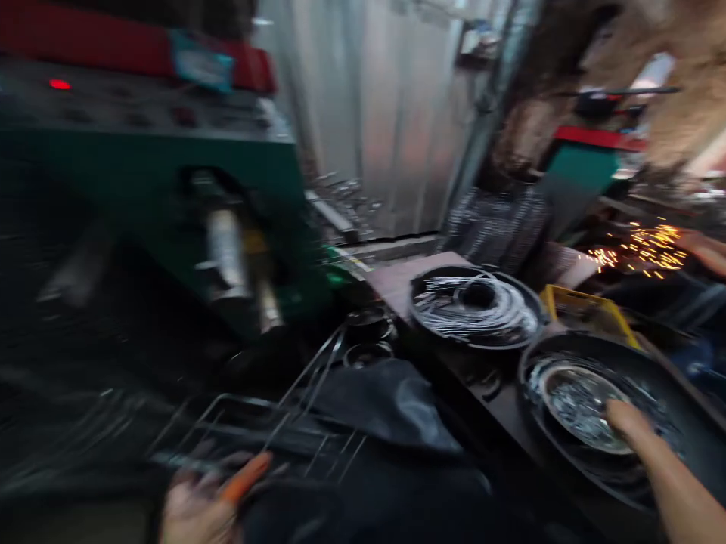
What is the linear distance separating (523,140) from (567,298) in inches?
59.32

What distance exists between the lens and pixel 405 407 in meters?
0.42

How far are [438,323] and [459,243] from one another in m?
0.84

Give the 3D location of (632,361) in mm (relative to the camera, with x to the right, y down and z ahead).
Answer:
(677, 305, 457)

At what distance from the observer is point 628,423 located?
0.28m

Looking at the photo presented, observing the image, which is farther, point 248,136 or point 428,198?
point 428,198

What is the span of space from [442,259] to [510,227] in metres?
0.58

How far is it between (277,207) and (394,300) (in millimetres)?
438

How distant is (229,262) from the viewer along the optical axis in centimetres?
39.2

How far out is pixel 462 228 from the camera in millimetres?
1214

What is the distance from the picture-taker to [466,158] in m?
1.33

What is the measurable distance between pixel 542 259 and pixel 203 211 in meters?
1.67

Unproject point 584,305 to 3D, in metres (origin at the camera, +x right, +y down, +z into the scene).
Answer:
(1.390, 0.279, 1.229)

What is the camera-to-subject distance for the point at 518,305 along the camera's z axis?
55.2 cm

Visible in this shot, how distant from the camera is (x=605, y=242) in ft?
4.36

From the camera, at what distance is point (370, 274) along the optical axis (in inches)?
35.63

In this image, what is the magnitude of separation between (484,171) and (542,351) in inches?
58.47

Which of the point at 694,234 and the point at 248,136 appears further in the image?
the point at 694,234

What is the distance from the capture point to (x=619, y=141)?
0.89 m

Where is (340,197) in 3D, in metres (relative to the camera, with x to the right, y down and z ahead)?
(-0.057, -0.299, 0.765)
